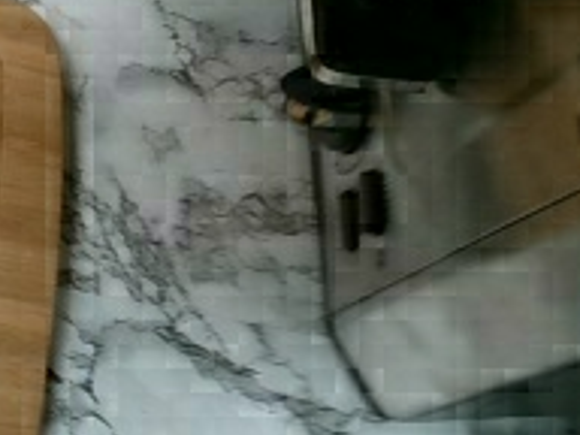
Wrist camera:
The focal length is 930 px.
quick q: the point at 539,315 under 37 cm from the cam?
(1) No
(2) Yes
(2)

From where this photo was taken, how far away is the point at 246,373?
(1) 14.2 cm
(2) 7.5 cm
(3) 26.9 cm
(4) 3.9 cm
(3)

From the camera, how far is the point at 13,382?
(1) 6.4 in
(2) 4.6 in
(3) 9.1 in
(3)

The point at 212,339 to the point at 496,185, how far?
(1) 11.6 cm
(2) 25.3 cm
(1)

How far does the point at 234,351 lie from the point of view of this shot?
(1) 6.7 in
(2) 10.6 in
(2)

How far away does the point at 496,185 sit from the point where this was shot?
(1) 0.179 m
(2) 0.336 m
(1)

